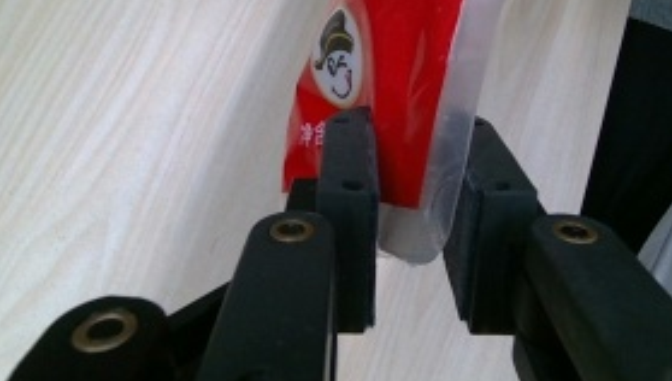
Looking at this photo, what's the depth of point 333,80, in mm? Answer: 141 mm
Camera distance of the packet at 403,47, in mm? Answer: 101 mm
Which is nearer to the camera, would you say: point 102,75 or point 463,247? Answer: point 463,247
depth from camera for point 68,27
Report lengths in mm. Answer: 305 mm
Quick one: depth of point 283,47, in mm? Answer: 306 mm
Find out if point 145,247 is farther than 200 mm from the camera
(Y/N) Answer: Y
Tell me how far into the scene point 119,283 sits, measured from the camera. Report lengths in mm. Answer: 273 mm
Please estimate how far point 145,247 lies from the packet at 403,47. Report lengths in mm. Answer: 216 mm
